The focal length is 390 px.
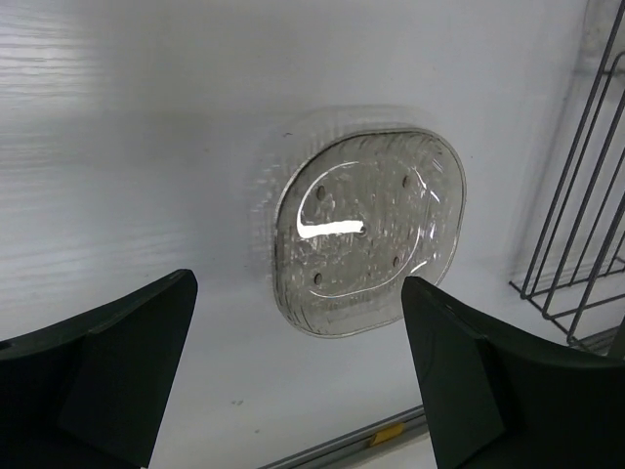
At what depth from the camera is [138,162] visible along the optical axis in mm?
187

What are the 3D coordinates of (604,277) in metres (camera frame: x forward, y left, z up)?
(0.444, -0.342, -0.046)

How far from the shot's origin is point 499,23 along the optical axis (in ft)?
0.801

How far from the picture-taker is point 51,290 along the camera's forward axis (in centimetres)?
19.3

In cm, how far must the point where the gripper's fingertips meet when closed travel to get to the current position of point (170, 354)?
5.2

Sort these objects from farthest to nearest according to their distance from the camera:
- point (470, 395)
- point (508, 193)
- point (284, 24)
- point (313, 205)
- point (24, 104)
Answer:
1. point (508, 193)
2. point (313, 205)
3. point (284, 24)
4. point (24, 104)
5. point (470, 395)

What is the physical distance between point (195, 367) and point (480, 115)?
0.261 metres

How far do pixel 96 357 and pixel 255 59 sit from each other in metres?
0.159

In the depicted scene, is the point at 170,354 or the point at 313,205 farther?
the point at 313,205

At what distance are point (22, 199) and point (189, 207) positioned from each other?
0.243 ft

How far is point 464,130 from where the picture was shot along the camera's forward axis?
26.8cm

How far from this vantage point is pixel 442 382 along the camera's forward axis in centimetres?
10.4

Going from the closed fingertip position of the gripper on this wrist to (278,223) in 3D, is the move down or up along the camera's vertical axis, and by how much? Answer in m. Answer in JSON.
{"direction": "up", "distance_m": 0.026}

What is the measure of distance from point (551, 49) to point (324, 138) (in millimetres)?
187

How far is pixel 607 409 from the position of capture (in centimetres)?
5.1

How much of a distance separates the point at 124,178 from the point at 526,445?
18.9cm

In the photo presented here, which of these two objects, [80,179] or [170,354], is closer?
[170,354]

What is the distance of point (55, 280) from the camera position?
0.631ft

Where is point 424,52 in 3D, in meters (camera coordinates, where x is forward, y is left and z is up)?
(0.230, -0.067, 0.112)

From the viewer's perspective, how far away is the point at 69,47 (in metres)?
0.158

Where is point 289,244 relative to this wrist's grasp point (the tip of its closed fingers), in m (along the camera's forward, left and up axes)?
(0.094, 0.008, 0.012)

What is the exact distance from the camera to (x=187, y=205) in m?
0.206

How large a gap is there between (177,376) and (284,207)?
13.1 centimetres

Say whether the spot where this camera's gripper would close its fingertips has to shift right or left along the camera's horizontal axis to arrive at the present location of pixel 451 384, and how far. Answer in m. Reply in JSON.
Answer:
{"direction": "right", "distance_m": 0.042}

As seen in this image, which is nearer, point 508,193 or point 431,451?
point 508,193

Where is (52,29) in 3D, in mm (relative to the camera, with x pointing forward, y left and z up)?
(154, 106, 84)

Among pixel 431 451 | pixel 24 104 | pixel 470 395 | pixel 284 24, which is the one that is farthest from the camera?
pixel 431 451
